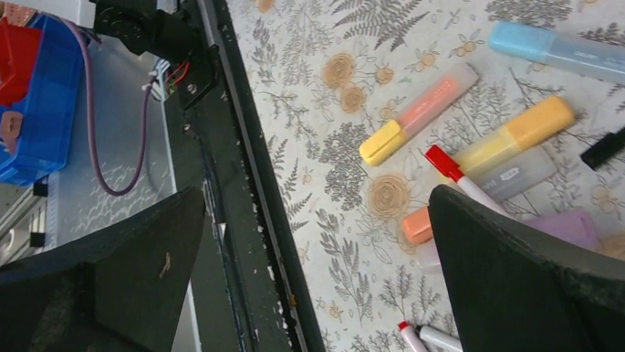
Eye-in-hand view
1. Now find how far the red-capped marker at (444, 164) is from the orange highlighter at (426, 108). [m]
~0.06 m.
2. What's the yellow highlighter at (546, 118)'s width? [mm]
~22 mm.
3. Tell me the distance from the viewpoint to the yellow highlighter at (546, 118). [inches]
~11 in.
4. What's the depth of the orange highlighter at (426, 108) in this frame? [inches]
~13 in.
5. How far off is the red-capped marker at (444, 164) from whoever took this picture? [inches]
~12 in.
